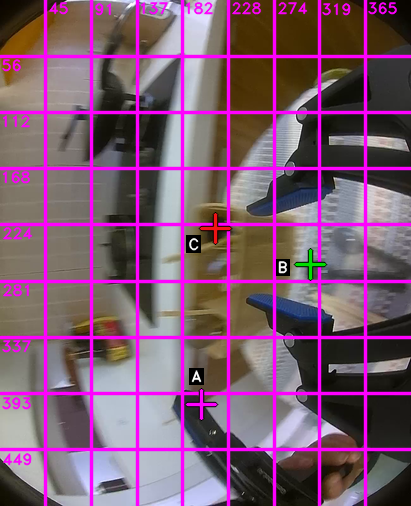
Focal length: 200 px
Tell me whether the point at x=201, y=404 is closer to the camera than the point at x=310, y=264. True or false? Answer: True
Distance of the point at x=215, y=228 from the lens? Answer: 9.5 inches
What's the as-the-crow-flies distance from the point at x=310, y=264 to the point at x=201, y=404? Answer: 9.5 inches
